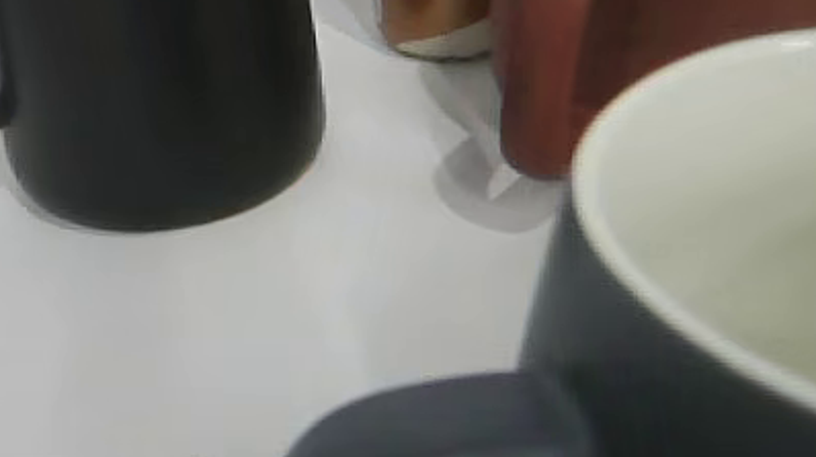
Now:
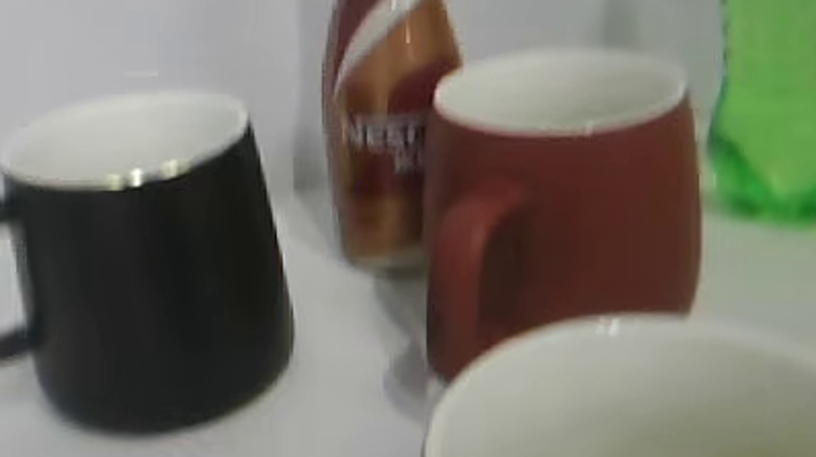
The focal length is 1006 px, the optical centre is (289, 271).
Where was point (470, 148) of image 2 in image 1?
out of view
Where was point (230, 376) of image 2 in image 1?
[247, 163]
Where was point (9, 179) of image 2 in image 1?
out of view
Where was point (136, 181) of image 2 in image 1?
out of view
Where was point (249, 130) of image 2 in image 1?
out of view
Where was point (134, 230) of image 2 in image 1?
out of view
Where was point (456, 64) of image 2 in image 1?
out of view
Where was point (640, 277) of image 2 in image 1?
hidden
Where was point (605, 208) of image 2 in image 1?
out of view
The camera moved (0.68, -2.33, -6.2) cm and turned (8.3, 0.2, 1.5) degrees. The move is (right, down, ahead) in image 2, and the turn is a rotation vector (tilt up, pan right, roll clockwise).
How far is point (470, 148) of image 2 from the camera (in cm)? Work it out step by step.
Match in image 1: out of view, so can't triangulate
Estimated depth ≈ 30.4 cm
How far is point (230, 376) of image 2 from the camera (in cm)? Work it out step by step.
Match in image 1: (247, 163)
Lens distortion: small
With the camera's turn undone = (247, 163) rotated by (-8.3, -0.2, -1.5) degrees = (243, 310)
Parallax in y = 310 − 376 = -66 px
Pixels from centre = 310 − 271 = 39 px
Depth = (focal length × move down − pixels from centre × move ahead) / parallax = (1006 × (-2.33) − 39 × (-6.2)) / (-66) = (-2343.98 − (-241.8)) / (-66) = -2102.18 / (-66) = 31.9 cm
